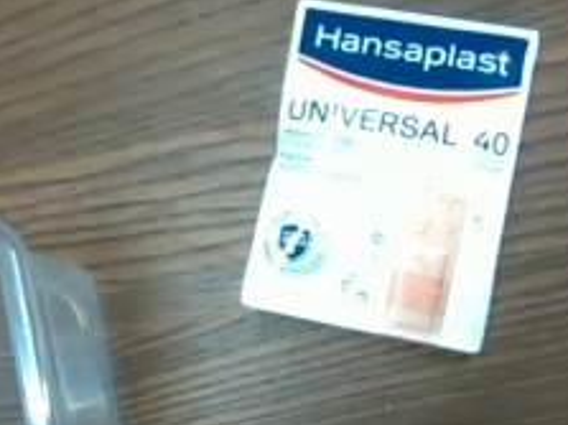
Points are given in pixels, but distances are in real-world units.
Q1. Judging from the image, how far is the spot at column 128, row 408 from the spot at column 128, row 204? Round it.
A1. 8 cm

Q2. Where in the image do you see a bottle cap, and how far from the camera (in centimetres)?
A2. Not in this picture

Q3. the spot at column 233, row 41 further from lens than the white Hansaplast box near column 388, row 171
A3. Yes

